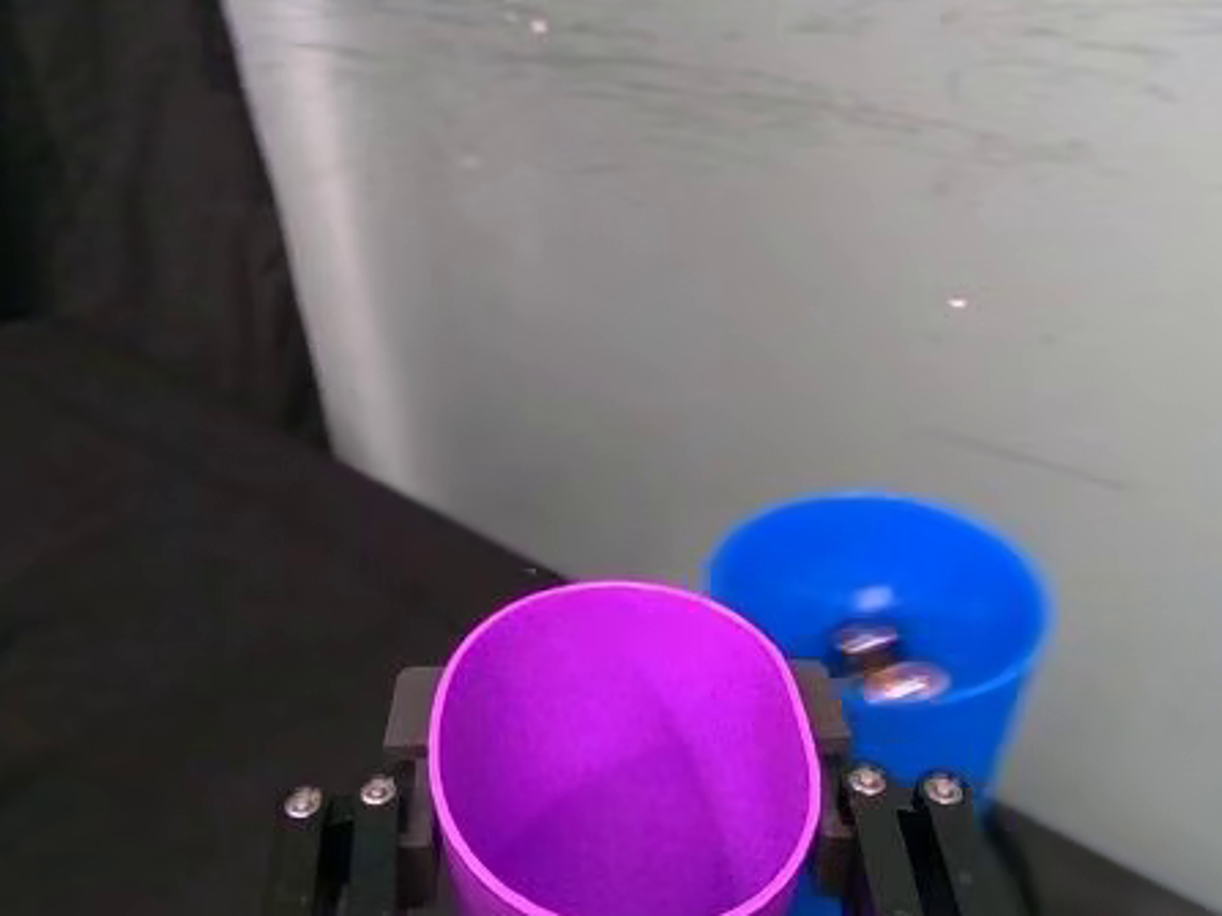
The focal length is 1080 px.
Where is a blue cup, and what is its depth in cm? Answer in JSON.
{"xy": [813, 567], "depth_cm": 23.9}
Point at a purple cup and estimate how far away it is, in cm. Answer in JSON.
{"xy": [624, 747], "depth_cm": 16.8}
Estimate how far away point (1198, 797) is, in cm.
65.1
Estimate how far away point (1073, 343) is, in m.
0.595
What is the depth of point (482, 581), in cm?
49.9
